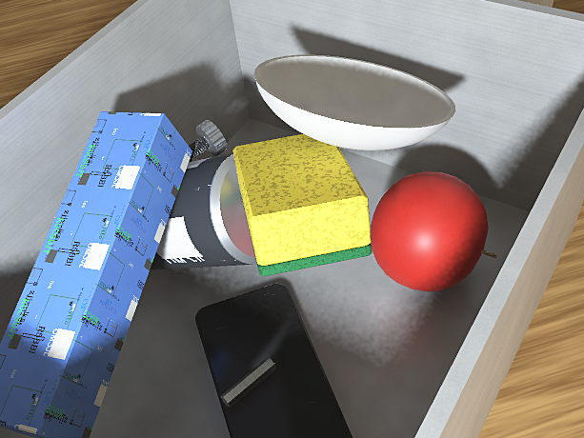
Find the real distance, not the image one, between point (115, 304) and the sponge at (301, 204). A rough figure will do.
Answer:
13 cm
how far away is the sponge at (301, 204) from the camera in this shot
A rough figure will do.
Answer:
35 cm
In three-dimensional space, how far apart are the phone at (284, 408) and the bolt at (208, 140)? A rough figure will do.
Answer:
18 cm
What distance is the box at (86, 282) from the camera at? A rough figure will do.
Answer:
38 cm
